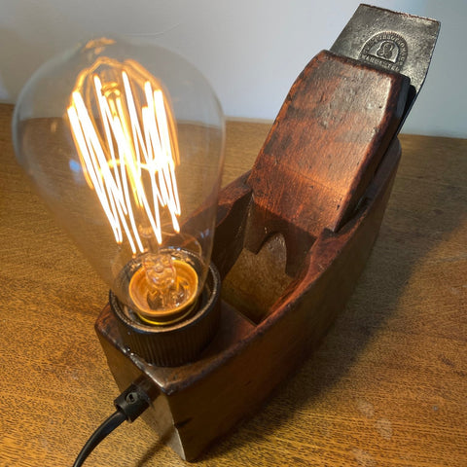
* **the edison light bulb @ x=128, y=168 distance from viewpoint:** 28.7 cm.
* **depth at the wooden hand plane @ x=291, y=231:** 33.4 cm.
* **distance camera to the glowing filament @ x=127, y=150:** 27.9 cm.
